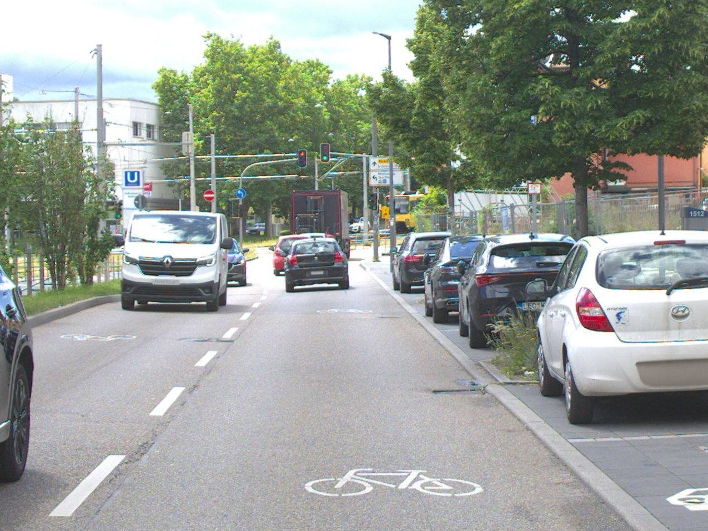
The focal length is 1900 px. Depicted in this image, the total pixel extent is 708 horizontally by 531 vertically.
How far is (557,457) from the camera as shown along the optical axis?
13.2 meters

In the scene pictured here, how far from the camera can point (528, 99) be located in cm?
2000

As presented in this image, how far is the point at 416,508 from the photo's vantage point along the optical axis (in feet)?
35.8

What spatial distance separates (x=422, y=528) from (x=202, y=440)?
4.46 m

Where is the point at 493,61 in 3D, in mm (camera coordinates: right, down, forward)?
(1505, -2192, 20555)

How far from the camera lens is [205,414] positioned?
16.3 m

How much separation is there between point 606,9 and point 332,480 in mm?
8320

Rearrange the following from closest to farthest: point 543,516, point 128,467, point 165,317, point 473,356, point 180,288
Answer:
point 543,516, point 128,467, point 473,356, point 165,317, point 180,288

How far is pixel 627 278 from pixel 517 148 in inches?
173

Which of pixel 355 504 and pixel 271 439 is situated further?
pixel 271 439

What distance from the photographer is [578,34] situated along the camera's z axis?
19.1m

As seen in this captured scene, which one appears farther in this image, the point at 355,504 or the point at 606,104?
the point at 606,104

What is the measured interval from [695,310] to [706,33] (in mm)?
5344

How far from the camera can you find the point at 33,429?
11574mm

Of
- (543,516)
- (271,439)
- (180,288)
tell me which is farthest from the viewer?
(180,288)

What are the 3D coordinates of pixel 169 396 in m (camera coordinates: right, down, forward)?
(-1.73, 1.22, 17.95)

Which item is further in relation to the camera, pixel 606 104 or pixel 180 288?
pixel 180 288

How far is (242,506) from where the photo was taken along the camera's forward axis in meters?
10.8

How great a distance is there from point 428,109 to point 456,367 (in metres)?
17.4

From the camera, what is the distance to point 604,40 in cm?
1907

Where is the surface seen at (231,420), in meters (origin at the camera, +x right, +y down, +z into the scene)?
(-1.02, 1.28, 15.78)

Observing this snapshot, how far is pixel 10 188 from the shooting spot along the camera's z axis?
103ft

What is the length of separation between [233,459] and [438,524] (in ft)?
10.6
